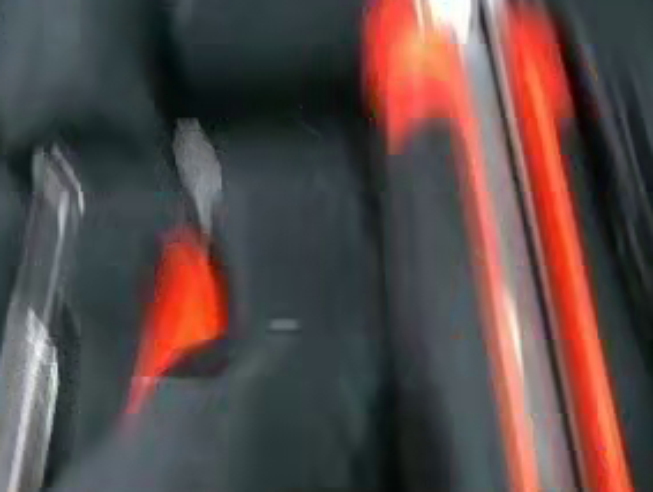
1. From the camera, how far is the spot at (86, 271) (m)? Return JSON.
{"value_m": 0.126}
2. From the camera's point of view, is the spot at (644, 483) or the spot at (257, 38) farther away? Return JSON.
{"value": "spot at (257, 38)"}
3. camera to the spot at (324, 58) distance pls
Give it in m. Return JSON.
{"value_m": 0.144}
4. Depth estimate for the spot at (17, 389), please. Give it in m. Return JSON.
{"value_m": 0.119}
5. How far back from the lens is the spot at (294, 91) (m)? Return JSON.
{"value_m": 0.144}
6. Between the spot at (294, 91) and the spot at (17, 389), how far is it (m)? Return JSON.
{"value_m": 0.059}
7. So how far away from us is the spot at (201, 144) in this picture (m)? Return JSON.
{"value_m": 0.141}
8. How far is the spot at (324, 58) from the spot at (644, 483) (m)? Return JSON.
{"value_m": 0.080}
